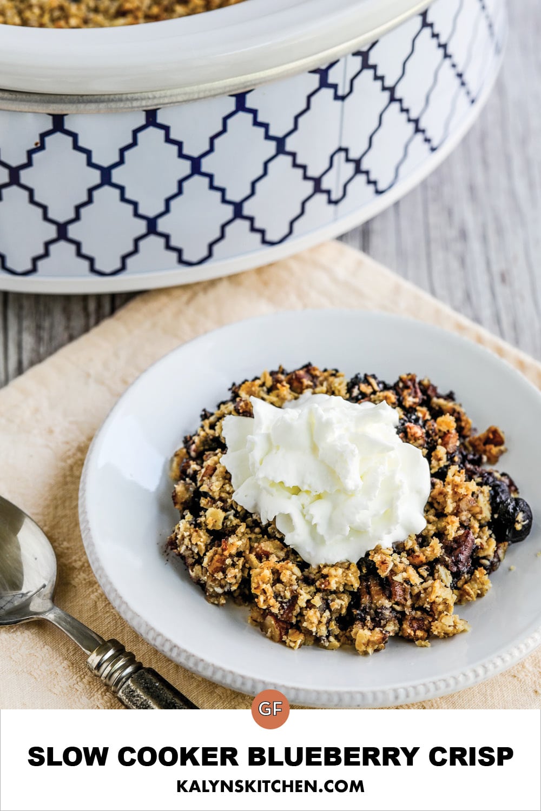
**Question:** Report the depth value at the ornate spoon handle at 134,679. I need it in cm. Answer in JSON.
**Answer:** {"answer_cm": 40.4}

**Question:** Report the depth value at the oat crumble topping at 377,576. I need it in cm. Answer in JSON.
**Answer:** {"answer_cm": 40.6}

**Question:** Tell me the distance from the viewpoint to the surface at 328,271. I need it in cm. Answer in JSON.
**Answer:** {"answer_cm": 55.3}

**Question:** Camera-to-whipped cream dollop at 327,475 range? I need it in cm. Answer in JSON.
**Answer:** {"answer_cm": 40.9}

**Question:** In this image, is the surface at 313,696 over 70 centimetres away from the camera? Answer in JSON.
**Answer:** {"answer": false}

**Question:** what is distance of the blueberry at 513,520 to the camera
I need it in cm. Answer in JSON.
**Answer:** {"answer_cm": 42.2}

